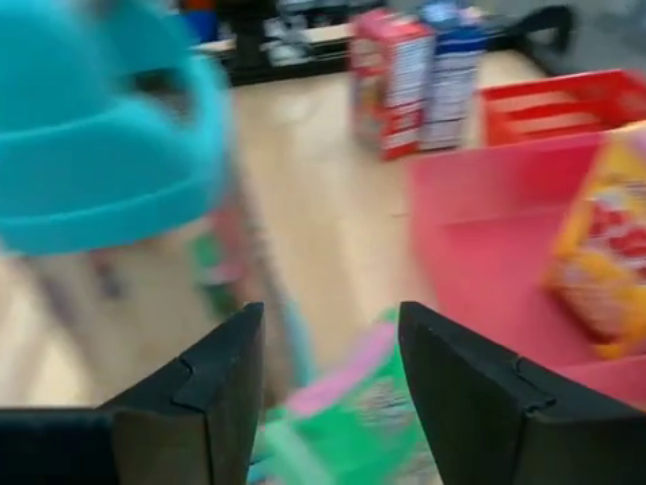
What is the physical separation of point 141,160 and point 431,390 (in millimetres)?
92

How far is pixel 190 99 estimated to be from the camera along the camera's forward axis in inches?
6.88

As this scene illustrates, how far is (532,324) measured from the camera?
1.009ft

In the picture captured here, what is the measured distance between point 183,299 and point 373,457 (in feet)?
0.281

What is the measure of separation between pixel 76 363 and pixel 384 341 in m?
0.244

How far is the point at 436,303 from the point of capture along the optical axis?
32.3 cm

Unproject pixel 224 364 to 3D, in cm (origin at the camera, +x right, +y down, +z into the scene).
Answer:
(-1.6, 2.0, 7.0)

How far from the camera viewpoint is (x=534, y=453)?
59 mm

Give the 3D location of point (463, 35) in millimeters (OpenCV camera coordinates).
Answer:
(119, -176, 380)

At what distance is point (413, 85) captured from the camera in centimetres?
40.3

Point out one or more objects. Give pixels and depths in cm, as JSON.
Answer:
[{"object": "green carton", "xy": [347, 418], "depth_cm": 14.4}]

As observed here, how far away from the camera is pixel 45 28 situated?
0.297 ft

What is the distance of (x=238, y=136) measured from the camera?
0.507 m

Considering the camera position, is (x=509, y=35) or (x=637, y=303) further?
(x=509, y=35)

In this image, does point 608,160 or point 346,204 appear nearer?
point 608,160

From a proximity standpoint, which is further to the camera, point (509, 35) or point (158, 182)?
point (509, 35)

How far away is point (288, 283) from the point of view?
34.3 centimetres

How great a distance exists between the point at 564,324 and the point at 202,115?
276 mm
